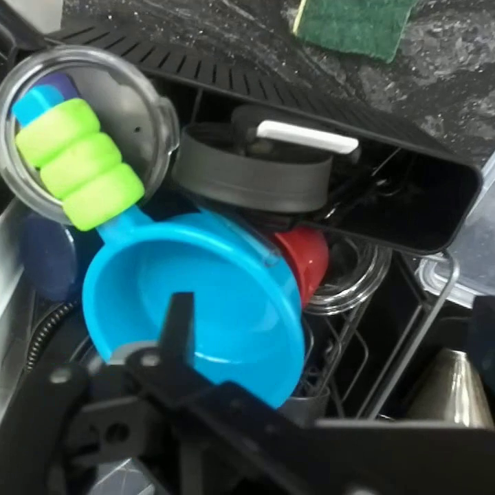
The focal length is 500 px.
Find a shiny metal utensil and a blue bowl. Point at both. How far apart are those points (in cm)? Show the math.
Shiny metal utensil: at (451, 396), depth ≈ 47.9 cm
Blue bowl: at (249, 310), depth ≈ 27.6 cm
Offset in the image plane ≈ 22.2 cm
Depth offset = 47.9 - 27.6 = 20.3 cm
Total distance = √(offset in the image plane² + depth offset²) = √(22.2² + 20.3²) = 30.1 cm
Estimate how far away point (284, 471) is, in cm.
7.4
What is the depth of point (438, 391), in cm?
49.0
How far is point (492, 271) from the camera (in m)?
0.482
